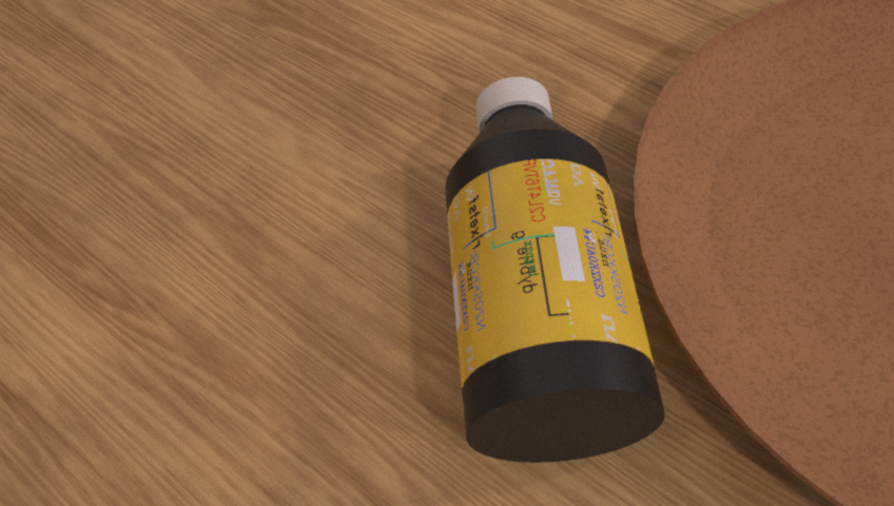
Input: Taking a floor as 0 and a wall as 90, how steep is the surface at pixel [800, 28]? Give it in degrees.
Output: 34
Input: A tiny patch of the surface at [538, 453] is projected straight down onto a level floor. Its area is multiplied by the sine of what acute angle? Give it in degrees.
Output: 0
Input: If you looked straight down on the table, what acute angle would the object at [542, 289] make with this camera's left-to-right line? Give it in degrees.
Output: 86
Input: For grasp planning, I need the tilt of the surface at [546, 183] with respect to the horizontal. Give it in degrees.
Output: 6
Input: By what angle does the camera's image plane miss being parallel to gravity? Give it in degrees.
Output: 56
